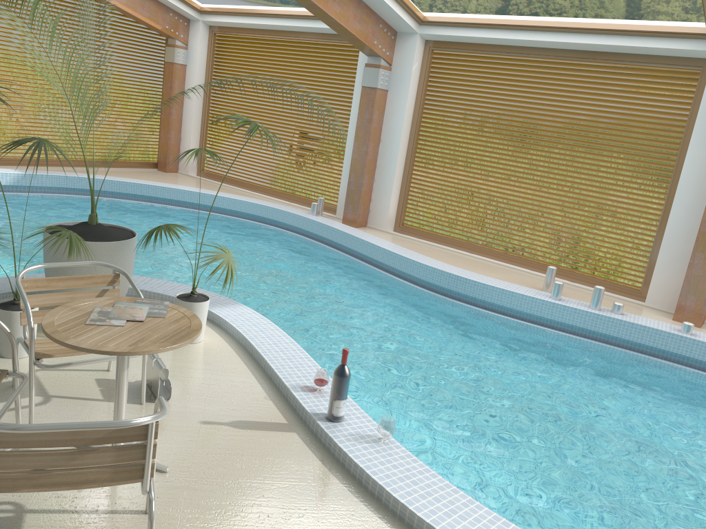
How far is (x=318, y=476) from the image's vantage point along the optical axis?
312cm

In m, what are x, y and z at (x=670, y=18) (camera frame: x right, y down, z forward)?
(7.61, -5.89, 14.65)

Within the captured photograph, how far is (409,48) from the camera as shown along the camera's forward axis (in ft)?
30.3

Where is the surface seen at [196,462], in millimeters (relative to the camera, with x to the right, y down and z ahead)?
(-789, 1001, 3087)

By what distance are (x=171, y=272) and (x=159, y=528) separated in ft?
15.3

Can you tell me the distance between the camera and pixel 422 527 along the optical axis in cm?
279

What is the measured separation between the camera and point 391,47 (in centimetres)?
932

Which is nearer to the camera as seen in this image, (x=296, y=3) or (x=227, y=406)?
(x=227, y=406)

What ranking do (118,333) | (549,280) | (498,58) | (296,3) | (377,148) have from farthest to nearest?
(296,3) > (377,148) > (498,58) > (549,280) > (118,333)

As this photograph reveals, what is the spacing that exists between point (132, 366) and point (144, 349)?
156cm

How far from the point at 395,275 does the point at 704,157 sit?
3953 millimetres

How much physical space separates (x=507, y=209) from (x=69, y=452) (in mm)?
7875

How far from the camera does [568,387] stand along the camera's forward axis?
17.8ft

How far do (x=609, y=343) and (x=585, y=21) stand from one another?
4037 millimetres

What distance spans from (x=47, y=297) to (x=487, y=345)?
4.17 metres

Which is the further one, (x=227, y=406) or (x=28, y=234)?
(x=28, y=234)

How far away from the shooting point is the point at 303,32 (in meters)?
10.7

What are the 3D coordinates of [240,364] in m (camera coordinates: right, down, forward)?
(-0.78, 0.70, 4.27)

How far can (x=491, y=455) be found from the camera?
409cm

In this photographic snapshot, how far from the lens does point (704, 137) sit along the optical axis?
7053 mm

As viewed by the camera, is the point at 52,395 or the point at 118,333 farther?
the point at 52,395

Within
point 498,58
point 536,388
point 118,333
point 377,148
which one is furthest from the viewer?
point 377,148

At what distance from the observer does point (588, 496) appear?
3779mm
